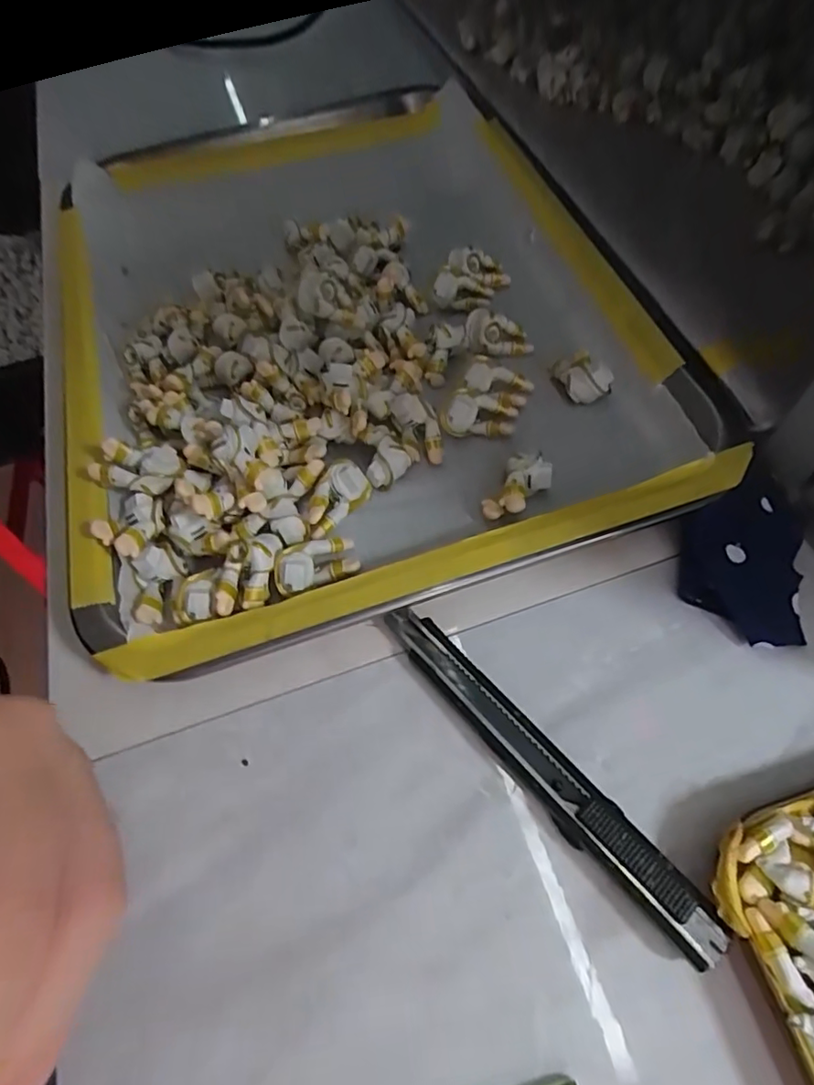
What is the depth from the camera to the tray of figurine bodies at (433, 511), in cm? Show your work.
Edges: (66, 591), (722, 391)
Real size across the view ~ 36.1 cm
Size in the image = sqrt((722 - 66)**2 + (591 - 391)**2) = 686 px
Focal length ~ 550 px
Distance from the camera = focal length * real size / size in the image = 550 * 36.1 / 686 = 28.9 cm
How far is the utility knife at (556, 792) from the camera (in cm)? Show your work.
Edges: (385, 614), (724, 954)
Real size across the view ~ 15.3 cm
Size in the image = sqrt((724 - 385)**2 + (954 - 614)**2) = 480 px
Distance from the camera = focal length * real size / size in the image = 550 * 15.3 / 480 = 17.5 cm
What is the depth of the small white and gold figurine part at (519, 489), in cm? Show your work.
Edges: (538, 453), (494, 521)
Real size across the view ~ 3.2 cm
Size in the image = sqrt((538 - 494)**2 + (521 - 453)**2) = 81 px
Distance from the camera = focal length * real size / size in the image = 550 * 3.2 / 81 = 21.7 cm
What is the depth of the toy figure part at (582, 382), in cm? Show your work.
Edges: (563, 359), (597, 401)
Real size across the view ~ 2.4 cm
Size in the image = sqrt((597 - 563)**2 + (401 - 359)**2) = 54 px
Distance from the camera = focal length * real size / size in the image = 550 * 2.4 / 54 = 24.4 cm
